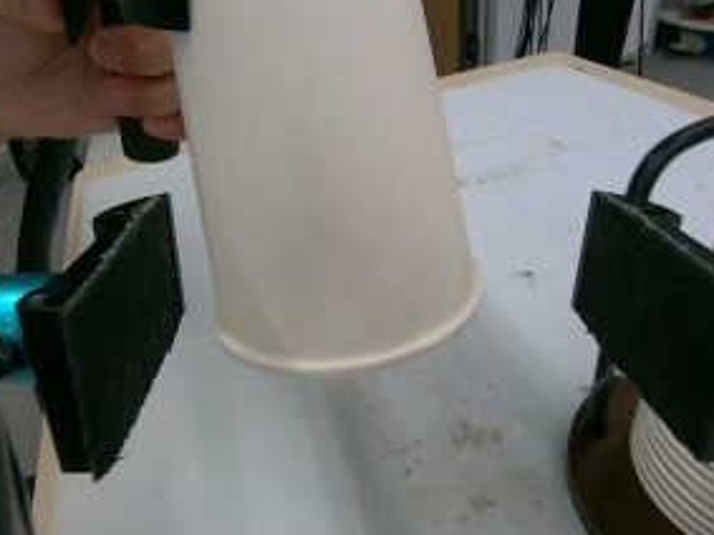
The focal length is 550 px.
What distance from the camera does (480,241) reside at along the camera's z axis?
35.2 cm

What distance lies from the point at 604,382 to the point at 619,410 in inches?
1.27

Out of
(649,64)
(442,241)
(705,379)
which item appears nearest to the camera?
(705,379)

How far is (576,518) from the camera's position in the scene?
0.203 metres

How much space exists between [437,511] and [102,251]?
0.174m

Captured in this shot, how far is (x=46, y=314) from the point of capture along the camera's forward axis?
0.068m

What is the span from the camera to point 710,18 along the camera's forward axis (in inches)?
101.57

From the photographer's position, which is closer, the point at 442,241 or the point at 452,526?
the point at 442,241

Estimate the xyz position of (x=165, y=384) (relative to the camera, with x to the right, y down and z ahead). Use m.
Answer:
(-0.098, 0.060, 0.278)

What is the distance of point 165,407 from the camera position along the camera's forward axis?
10.45 inches

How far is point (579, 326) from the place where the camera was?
0.924 feet

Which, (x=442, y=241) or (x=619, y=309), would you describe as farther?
(x=442, y=241)

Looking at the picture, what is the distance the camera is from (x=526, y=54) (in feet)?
4.185

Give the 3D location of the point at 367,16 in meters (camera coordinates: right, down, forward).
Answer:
(0.002, -0.050, 0.107)

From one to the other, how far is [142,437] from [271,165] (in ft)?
0.626

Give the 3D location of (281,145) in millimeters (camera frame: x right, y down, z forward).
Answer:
(-15, -25, 110)

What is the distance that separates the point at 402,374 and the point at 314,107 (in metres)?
0.182

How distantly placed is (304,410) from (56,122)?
0.170 meters

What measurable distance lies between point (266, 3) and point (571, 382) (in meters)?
0.216

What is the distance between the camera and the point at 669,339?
0.085 metres

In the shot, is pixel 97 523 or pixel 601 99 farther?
pixel 601 99

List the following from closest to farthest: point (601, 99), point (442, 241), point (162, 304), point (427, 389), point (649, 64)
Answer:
point (162, 304) < point (442, 241) < point (427, 389) < point (601, 99) < point (649, 64)

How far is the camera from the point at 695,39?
2.587 m
